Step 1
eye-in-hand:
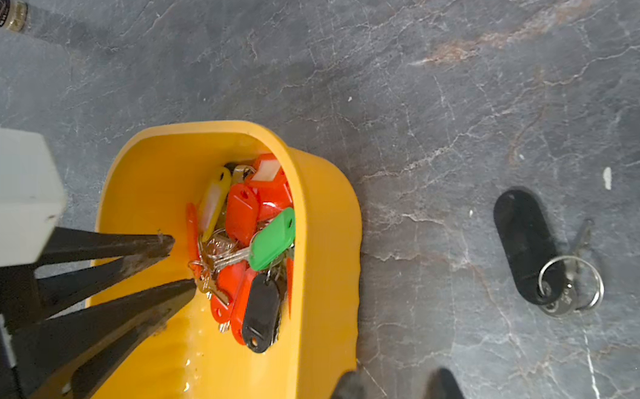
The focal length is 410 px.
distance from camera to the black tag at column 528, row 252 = 0.17 m
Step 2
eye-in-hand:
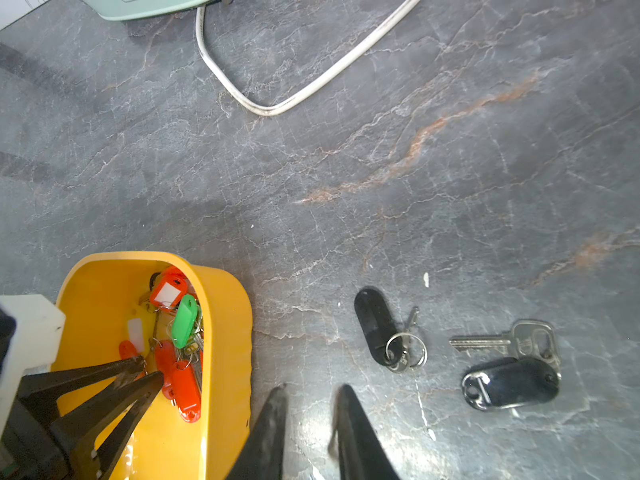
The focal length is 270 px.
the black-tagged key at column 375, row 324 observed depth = 0.19 m
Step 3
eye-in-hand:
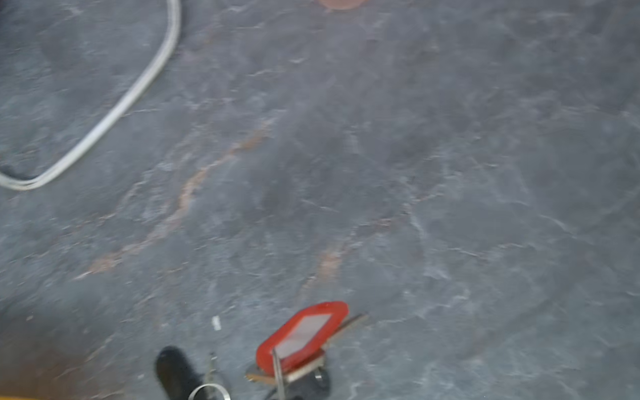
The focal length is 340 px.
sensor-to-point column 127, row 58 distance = 0.27 m
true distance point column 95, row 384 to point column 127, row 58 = 0.23 m
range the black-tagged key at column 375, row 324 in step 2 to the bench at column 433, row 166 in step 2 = 0.11 m
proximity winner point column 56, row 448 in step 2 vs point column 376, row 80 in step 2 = point column 56, row 448 in step 2
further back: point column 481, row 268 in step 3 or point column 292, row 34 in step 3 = point column 292, row 34 in step 3
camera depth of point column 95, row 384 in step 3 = 0.22 m
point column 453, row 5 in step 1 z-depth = 0.20 m
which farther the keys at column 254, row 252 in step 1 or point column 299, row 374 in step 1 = the keys at column 254, row 252 in step 1
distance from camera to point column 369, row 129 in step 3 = 0.25 m
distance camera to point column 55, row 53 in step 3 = 0.27 m
